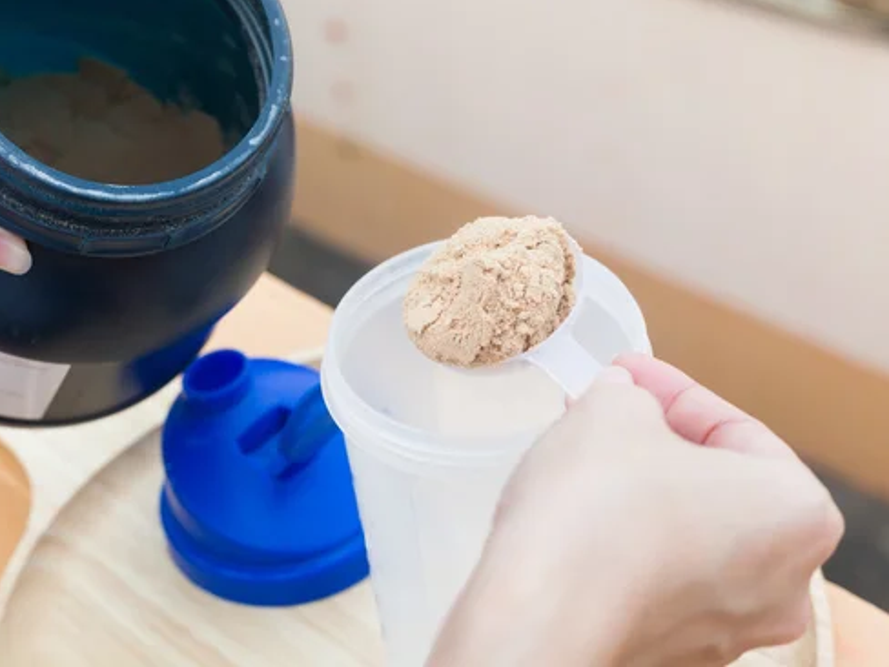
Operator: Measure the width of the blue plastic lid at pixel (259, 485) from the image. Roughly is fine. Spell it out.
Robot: nine centimetres
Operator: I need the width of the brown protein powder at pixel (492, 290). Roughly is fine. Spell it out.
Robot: five centimetres
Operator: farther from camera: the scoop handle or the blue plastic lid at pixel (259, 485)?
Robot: the blue plastic lid
